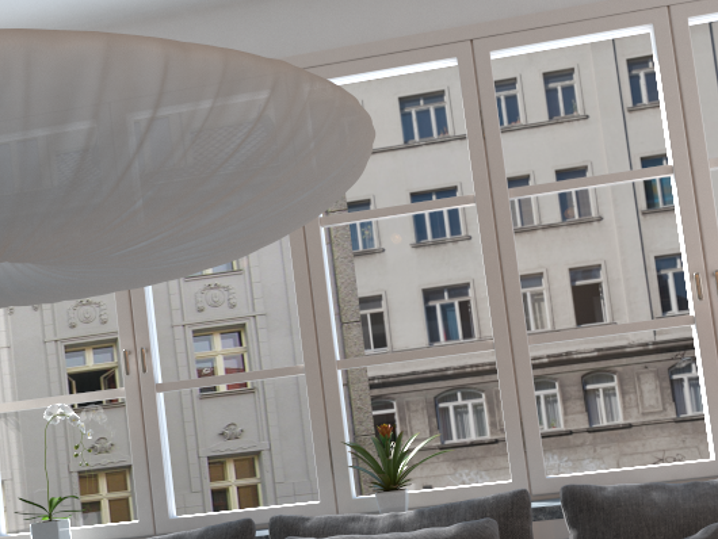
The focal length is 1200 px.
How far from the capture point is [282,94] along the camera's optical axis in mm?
1711

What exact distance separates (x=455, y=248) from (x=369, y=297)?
16.7ft

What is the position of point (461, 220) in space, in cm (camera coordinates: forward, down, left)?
(6024, -242, -505)

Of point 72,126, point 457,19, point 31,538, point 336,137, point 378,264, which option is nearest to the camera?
point 72,126

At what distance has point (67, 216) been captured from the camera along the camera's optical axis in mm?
1714

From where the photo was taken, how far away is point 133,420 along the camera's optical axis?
4412 mm

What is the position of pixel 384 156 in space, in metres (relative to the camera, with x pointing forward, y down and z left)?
(61.66, -5.72, -1.24)

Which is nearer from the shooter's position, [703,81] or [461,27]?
[461,27]

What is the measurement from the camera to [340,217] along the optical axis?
14.5 ft

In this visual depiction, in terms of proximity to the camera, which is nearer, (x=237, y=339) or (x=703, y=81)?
(x=703, y=81)

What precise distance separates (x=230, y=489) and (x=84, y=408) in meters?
9.22

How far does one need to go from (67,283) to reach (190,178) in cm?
62

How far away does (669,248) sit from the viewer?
56420 mm

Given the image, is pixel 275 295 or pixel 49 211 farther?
pixel 275 295

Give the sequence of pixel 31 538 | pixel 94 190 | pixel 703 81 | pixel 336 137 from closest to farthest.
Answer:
pixel 94 190, pixel 336 137, pixel 31 538, pixel 703 81

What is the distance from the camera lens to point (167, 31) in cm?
458

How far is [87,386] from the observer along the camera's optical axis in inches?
2485

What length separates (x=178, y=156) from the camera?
5.48 ft

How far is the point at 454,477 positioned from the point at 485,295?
907 cm

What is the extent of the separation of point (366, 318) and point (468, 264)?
19.3ft

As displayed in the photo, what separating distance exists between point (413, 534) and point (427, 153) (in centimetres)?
5795

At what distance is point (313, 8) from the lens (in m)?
4.52

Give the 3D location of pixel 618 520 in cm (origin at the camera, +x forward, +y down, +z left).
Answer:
(352, 74, -76)
